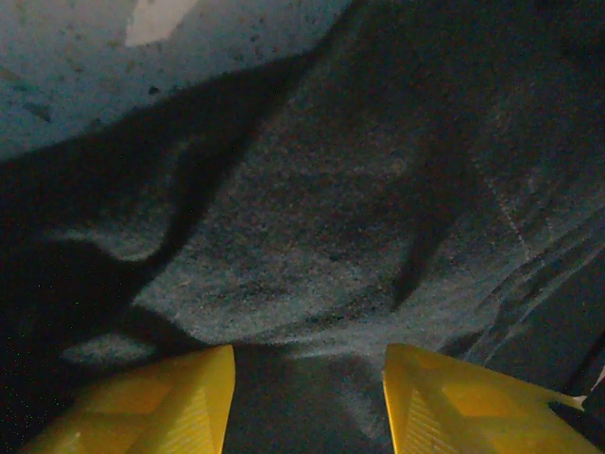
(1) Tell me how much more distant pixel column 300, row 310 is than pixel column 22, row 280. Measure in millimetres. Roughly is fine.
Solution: 35mm
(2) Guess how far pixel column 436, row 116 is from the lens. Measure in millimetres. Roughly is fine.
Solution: 88mm
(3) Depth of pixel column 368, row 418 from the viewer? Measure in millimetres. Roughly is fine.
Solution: 161mm
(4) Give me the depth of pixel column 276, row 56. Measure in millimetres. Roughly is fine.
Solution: 68mm
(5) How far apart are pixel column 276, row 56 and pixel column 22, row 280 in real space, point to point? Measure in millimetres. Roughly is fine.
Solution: 59mm
